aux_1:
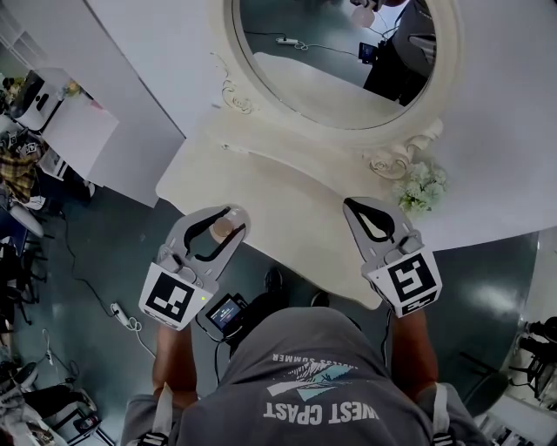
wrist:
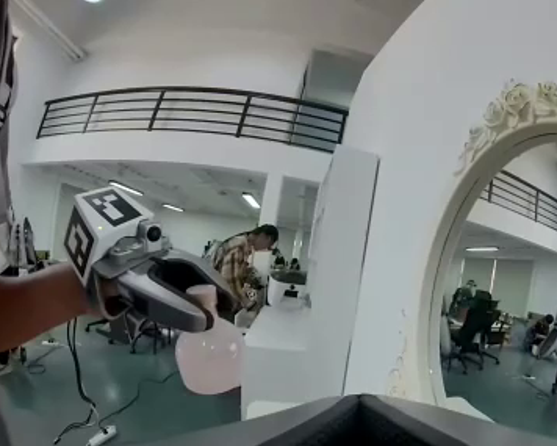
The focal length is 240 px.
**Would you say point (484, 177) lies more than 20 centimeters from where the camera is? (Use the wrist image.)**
yep

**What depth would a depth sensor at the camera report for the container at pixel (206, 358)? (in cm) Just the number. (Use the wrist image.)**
21.8

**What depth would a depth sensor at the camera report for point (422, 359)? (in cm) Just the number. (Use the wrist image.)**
40.5

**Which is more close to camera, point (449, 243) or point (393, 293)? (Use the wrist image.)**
point (449, 243)

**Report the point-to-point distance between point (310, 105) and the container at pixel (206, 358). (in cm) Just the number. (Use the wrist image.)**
425.5

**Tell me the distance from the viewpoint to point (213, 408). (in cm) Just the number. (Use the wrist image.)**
161.7

